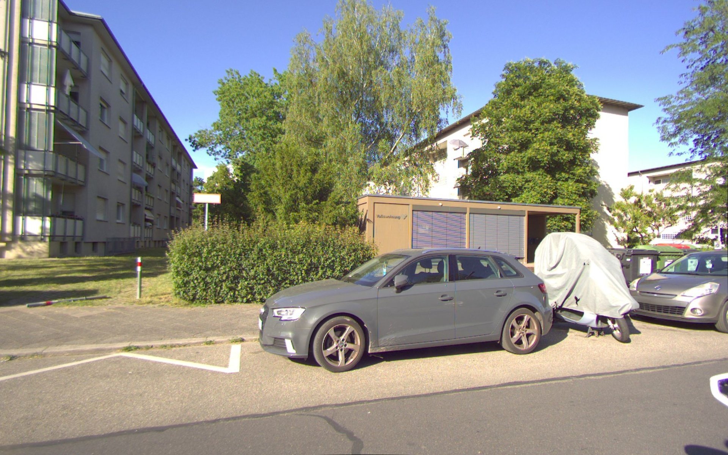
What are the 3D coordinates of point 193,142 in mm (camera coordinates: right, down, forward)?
(-17214, -8382, 37185)

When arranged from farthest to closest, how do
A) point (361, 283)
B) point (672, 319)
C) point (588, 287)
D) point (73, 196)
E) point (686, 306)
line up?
point (73, 196)
point (672, 319)
point (686, 306)
point (588, 287)
point (361, 283)

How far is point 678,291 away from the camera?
685 cm

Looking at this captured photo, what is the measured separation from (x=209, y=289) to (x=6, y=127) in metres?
14.2

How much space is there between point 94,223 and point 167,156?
71.0 feet

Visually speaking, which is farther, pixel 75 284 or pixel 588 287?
pixel 75 284

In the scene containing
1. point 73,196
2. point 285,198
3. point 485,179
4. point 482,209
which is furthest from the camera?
point 485,179

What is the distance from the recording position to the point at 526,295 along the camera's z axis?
17.3ft

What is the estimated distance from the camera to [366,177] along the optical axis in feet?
75.9

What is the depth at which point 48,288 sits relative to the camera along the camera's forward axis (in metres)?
8.97

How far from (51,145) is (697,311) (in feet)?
82.4

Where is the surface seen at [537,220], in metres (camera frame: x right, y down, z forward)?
(9.48, -0.54, 20.76)

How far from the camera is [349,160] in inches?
761

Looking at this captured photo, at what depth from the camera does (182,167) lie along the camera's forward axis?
49.6m

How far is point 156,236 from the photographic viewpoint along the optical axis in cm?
3527

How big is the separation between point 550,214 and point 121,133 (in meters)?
28.7

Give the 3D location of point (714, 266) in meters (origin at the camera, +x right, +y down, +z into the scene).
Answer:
(6.84, 0.68, 7.33)

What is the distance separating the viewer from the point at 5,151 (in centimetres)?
1265

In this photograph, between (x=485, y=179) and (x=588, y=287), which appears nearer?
(x=588, y=287)

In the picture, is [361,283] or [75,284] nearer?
[361,283]

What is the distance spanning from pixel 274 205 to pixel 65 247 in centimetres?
1075

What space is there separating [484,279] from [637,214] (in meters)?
29.9

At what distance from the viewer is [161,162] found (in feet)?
122
